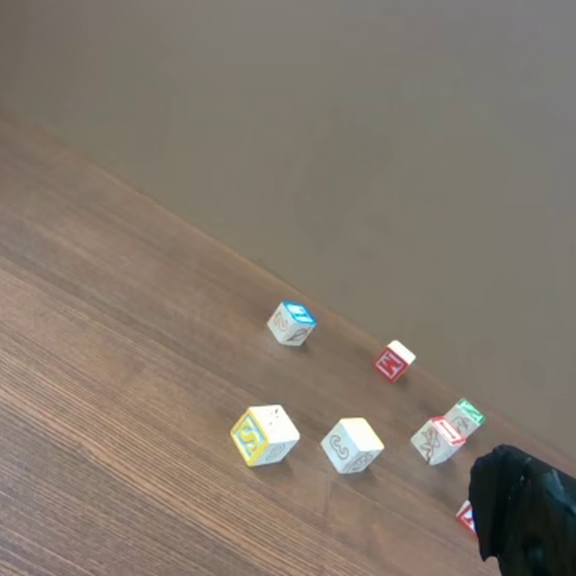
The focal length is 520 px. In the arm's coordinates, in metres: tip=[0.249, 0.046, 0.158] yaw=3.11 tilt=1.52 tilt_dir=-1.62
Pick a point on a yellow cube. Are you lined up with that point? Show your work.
Yellow cube: pixel (266, 432)
Spot straight below the gripper: below the image
Offset right in the image ≈ 0.097 m
Offset up in the image ≈ 0.183 m
Image right, in the arm's axes = (cos(yaw), sin(yaw)) = (cos(3.11), sin(3.11)) = (-1.000, 0.032)
Image up, in the arm's axes = (-sin(yaw), cos(yaw)) = (-0.032, -1.000)
Move = offset right × image right + offset up × image up = 0.097 × (-1.000, 0.032) + 0.183 × (-0.032, -1.000) = (-0.103, -0.180) m
Goal = tip + move = (0.249, 0.046) + (-0.103, -0.180) = (0.146, -0.134) m
Distance to move = √((-0.103)² + (-0.180)²) = 0.207 m
Lined up (within 0.02 m)? 0.207 ≥ 0.02, so no
